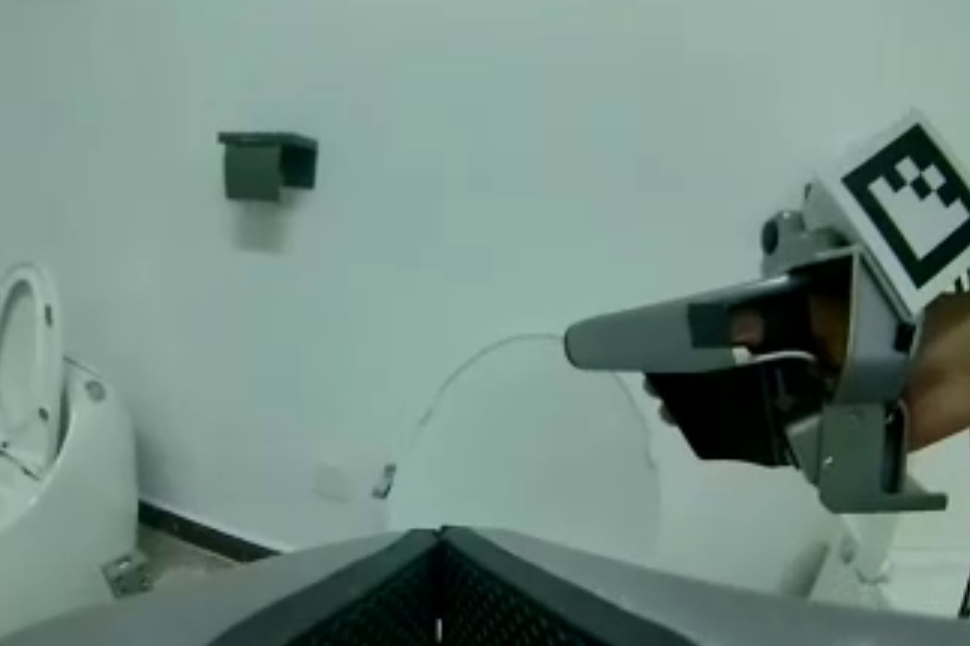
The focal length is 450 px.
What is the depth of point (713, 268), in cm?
79.2
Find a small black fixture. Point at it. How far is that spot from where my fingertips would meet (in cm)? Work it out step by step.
Where the fingertips would meet: at (474, 503), depth ~ 11.0 cm
Small black fixture: at (262, 160), depth ~ 82.8 cm
Forward = object depth - fingertip depth = 82.8 - 11.0 = 71.8 cm
Right of the fingertips ~ -35.9 cm
Down from the fingertips ~ -31.6 cm
Straight-line distance = sqrt(forward**2 + right**2 + down**2) = sqrt(71.8**2 + (-35.9)**2 + (-31.6)**2) = 86.3 cm
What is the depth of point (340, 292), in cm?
94.8
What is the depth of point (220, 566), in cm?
109.9
